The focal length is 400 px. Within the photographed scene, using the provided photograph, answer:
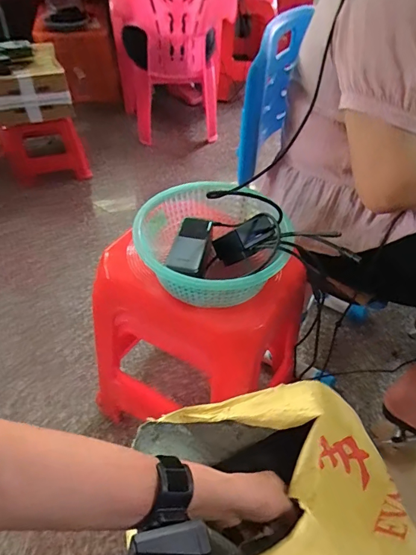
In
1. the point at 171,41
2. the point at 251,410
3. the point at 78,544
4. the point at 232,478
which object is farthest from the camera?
the point at 171,41

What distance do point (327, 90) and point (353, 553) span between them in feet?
2.319

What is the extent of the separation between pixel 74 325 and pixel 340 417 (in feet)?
3.001

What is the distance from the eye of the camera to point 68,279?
4.506ft

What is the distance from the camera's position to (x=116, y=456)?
0.358 m

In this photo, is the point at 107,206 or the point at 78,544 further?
the point at 107,206

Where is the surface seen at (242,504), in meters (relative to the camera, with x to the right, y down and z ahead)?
(0.035, 0.231, 0.390)

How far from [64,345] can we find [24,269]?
0.370 meters

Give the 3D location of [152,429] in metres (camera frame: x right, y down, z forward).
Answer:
(-0.072, 0.199, 0.511)

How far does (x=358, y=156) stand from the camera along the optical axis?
61.6cm

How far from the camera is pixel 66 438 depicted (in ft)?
1.156

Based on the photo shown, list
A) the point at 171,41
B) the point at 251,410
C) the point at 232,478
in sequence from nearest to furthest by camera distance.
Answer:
the point at 232,478 < the point at 251,410 < the point at 171,41

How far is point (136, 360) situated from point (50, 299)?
0.369 metres

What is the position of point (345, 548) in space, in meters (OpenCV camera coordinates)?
(0.205, 0.406, 0.562)

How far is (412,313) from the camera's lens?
1.284m

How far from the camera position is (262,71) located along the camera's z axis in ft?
2.256

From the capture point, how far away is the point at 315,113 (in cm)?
67.0

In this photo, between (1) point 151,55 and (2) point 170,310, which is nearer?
(2) point 170,310

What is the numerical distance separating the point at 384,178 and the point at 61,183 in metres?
1.430

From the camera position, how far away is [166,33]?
5.362 ft

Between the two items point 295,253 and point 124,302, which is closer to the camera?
point 295,253

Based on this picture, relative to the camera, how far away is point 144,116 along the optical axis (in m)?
1.780

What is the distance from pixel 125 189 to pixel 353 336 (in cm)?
109.5
